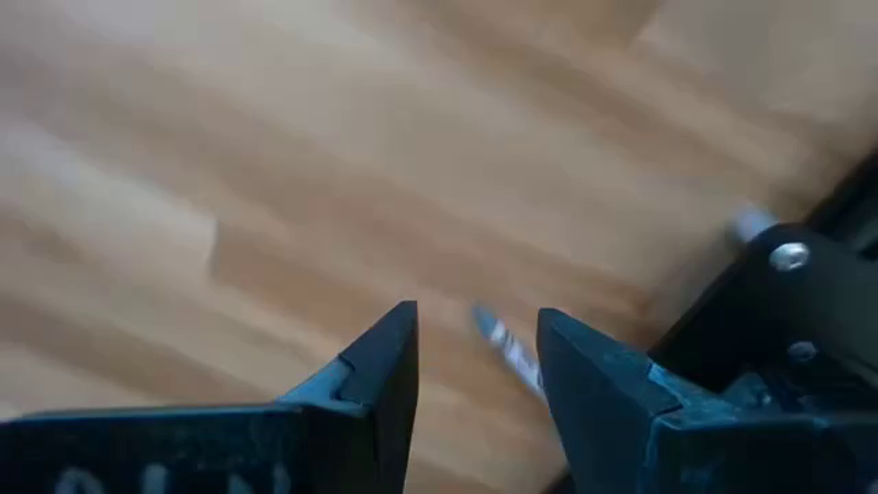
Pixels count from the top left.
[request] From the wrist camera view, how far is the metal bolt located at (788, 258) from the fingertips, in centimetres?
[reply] 10.7 cm.
